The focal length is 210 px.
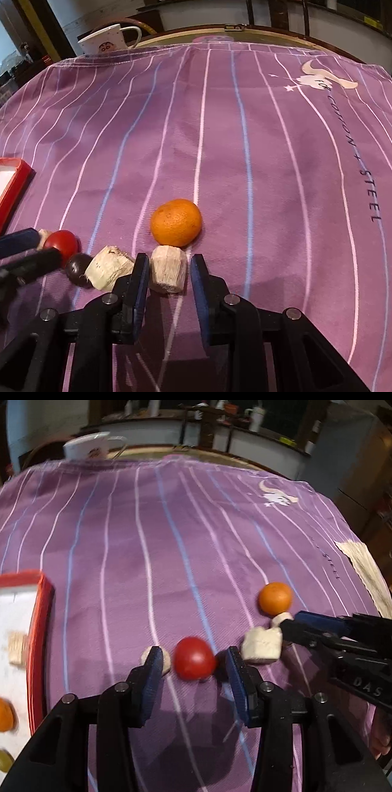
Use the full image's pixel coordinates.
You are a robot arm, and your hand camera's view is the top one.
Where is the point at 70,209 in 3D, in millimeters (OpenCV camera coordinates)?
(-123, 13, 176)

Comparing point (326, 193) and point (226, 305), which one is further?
point (326, 193)

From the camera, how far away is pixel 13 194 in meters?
0.186

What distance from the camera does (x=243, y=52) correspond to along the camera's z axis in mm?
313

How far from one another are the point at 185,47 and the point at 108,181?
32.1cm

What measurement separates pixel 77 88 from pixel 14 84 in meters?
0.296

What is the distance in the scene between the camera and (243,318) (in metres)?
0.066

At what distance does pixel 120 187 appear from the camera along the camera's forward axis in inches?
7.07

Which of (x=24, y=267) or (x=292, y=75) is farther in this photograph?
(x=292, y=75)

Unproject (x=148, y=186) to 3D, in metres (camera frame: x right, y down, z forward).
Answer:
(-0.042, -0.008, 0.175)

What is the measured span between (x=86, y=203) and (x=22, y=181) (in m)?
0.127

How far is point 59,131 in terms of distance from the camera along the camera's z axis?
258mm

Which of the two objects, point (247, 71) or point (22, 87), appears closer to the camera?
point (247, 71)

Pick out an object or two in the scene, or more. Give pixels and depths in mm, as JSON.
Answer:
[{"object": "pale chunk", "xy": [169, 269], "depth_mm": 114}, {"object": "orange", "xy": [176, 222], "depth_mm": 126}]

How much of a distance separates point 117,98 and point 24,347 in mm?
323

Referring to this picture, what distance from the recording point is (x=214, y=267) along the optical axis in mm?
133

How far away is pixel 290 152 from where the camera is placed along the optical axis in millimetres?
172

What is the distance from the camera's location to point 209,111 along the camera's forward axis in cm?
21.5
